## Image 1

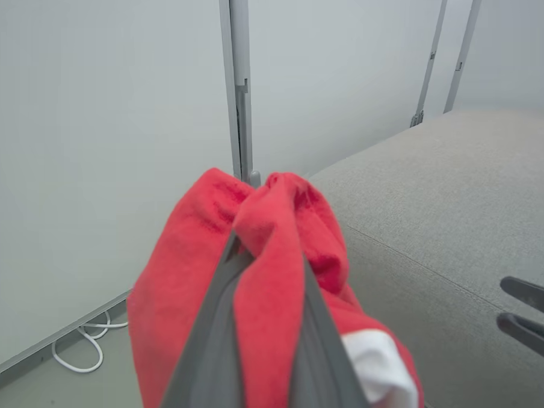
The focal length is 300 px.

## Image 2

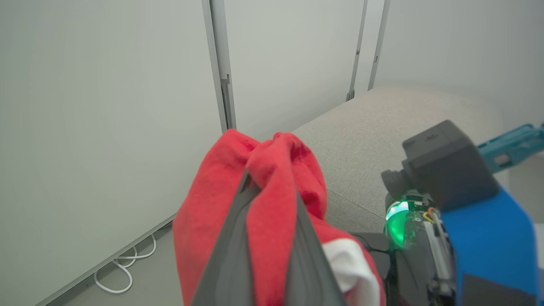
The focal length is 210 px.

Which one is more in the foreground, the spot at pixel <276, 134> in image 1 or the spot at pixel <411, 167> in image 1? the spot at pixel <411, 167> in image 1
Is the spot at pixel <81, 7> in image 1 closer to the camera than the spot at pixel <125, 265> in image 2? yes
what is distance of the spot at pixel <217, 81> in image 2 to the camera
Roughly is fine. 703 mm
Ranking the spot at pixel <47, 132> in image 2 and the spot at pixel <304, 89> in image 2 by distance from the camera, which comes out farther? the spot at pixel <304, 89> in image 2
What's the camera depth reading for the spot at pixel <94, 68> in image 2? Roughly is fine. 446 mm
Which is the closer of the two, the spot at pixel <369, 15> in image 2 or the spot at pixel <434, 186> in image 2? the spot at pixel <434, 186> in image 2
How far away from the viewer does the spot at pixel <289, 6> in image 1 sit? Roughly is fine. 706 mm
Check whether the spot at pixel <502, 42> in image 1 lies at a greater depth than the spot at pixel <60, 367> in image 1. yes
